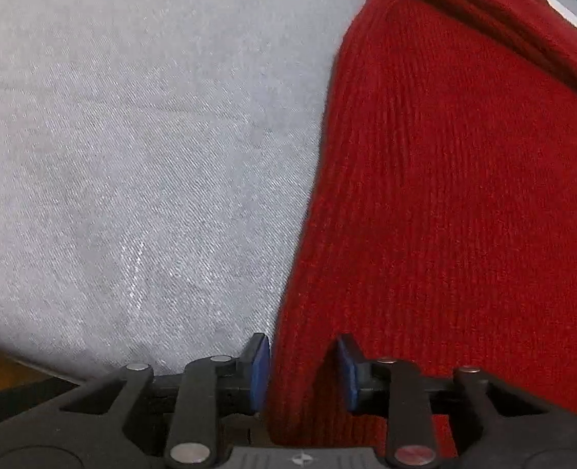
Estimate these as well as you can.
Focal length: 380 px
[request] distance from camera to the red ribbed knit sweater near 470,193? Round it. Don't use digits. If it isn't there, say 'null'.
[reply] Nine inches
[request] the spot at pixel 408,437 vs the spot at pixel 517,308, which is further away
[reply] The spot at pixel 517,308
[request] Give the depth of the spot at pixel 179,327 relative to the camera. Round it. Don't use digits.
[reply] Seven inches
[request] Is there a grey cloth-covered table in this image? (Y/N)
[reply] Y
